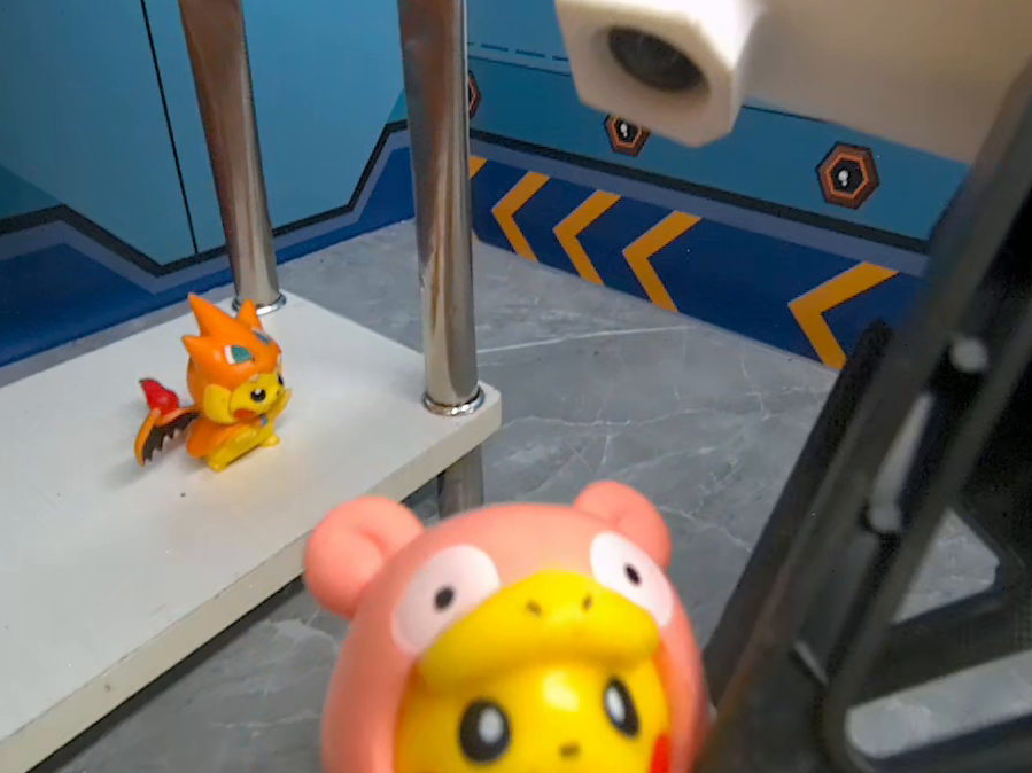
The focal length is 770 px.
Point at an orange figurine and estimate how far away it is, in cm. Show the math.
Position in the image: (238, 388)
Opposite edges: (206, 462), (224, 312)
Apparent span = √((224 − 206)² + (462 − 312)²) = 151 px
Physical span ≈ 6.0 cm
Depth = focal length × physical span / apparent span = 770 × 6.0 / 151 = 30.6 cm
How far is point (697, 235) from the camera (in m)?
0.677
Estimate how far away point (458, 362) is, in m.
0.364
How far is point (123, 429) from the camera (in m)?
0.358
